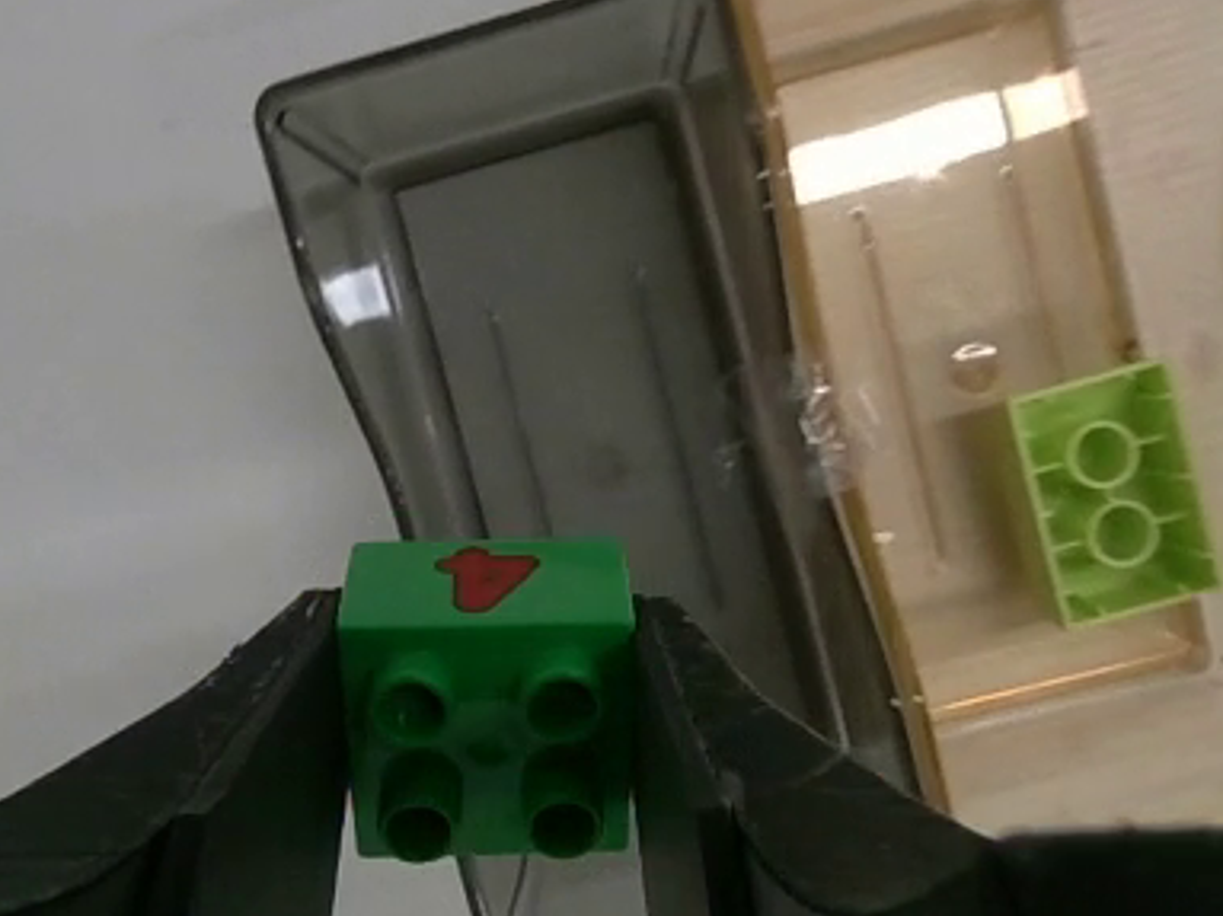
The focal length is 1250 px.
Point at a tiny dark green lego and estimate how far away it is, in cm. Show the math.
Pixel: (486, 649)
Edges: (485, 545), (490, 854)
Apparent size = sqrt((490 - 485)^2 + (854 - 545)^2) = 309 px
True size: about 3.4 cm
Depth = focal length * true size / apparent size = 1250 * 3.4 / 309 = 13.8 cm
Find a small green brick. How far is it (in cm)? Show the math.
Pixel: (1106, 473)
Edges: (1081, 381), (1137, 611)
Apparent size = sqrt((1137 - 1081)^2 + (611 - 381)^2) = 237 px
True size: about 4.7 cm
Depth = focal length * true size / apparent size = 1250 * 4.7 / 237 = 24.8 cm
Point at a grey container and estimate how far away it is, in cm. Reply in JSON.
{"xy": [522, 209], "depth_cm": 27.0}
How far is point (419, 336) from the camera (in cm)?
27.3
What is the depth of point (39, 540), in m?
0.286
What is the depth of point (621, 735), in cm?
13.3
